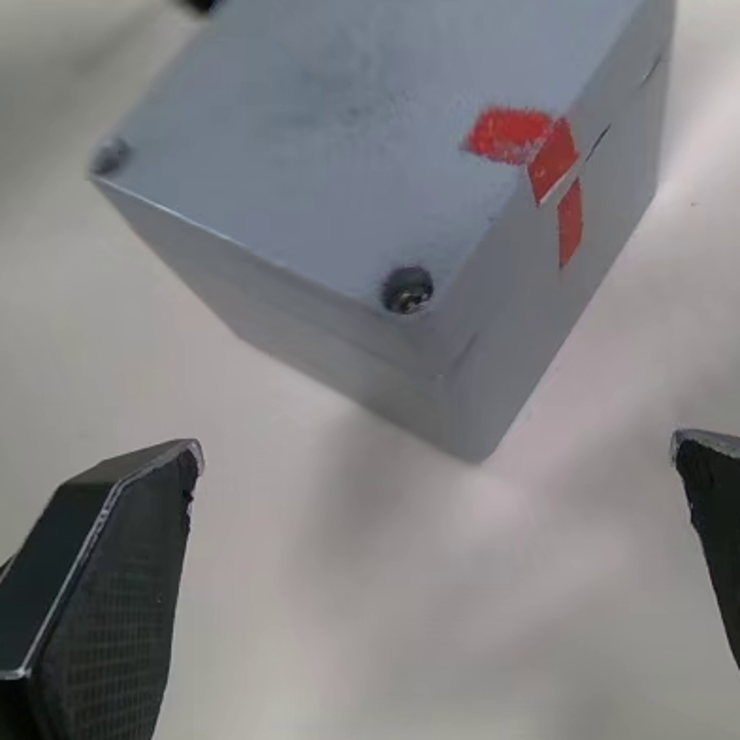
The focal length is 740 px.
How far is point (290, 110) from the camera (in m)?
0.12
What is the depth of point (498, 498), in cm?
14.5
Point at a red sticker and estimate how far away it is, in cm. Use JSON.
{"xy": [571, 204], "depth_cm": 12.3}
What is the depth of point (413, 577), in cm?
14.1
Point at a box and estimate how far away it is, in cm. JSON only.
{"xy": [392, 166], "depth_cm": 11.1}
